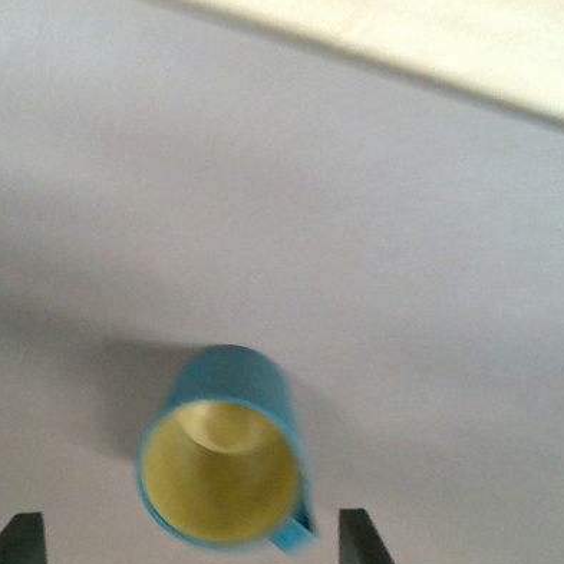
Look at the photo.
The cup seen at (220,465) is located 189 mm from the end effector's fingertips.
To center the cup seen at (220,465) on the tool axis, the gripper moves 5 mm to the right and 53 mm down.
